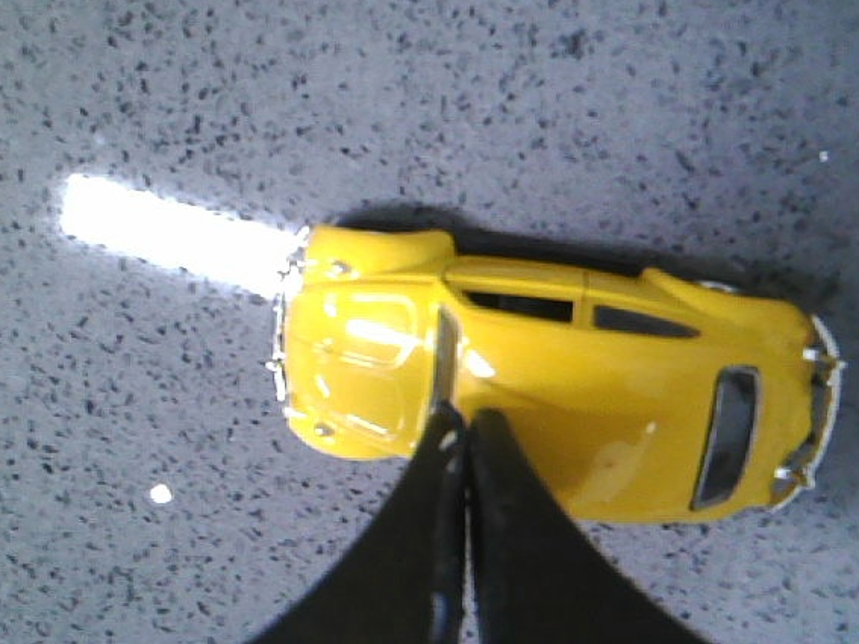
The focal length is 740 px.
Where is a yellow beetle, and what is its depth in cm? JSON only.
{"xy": [558, 391], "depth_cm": 12.3}
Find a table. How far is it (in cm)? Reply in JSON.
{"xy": [164, 359], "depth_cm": 17.5}
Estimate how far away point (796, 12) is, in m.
0.142
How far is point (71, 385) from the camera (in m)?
0.179
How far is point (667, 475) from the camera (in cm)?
12.6
